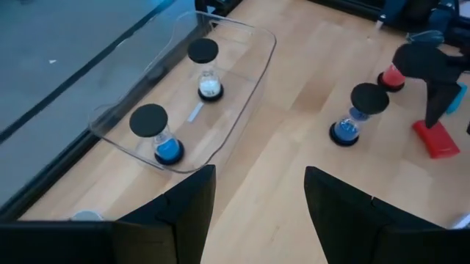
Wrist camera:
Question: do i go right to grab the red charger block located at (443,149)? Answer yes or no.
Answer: yes

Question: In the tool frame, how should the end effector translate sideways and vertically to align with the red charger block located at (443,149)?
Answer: 29.7 centimetres right; 8.5 centimetres down

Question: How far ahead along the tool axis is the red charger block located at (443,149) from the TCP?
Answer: 22.7 centimetres

